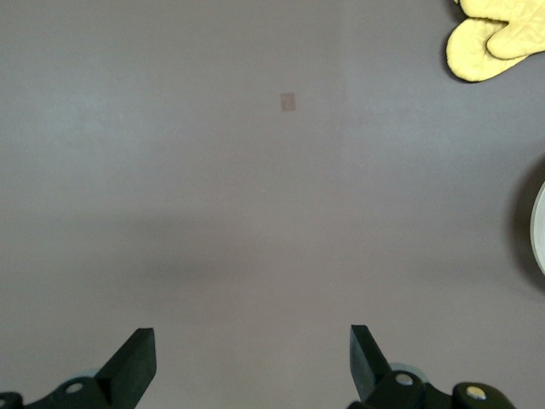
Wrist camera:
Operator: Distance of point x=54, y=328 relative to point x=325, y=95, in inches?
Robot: roughly 26.7 inches
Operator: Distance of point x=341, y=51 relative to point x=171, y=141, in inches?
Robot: roughly 12.9 inches
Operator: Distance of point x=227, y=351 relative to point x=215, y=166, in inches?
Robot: roughly 13.9 inches
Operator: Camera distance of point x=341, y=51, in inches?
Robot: roughly 21.4 inches
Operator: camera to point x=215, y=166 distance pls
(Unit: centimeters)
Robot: roughly 58.1 centimeters
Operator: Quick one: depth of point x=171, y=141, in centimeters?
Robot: roughly 57.9 centimeters
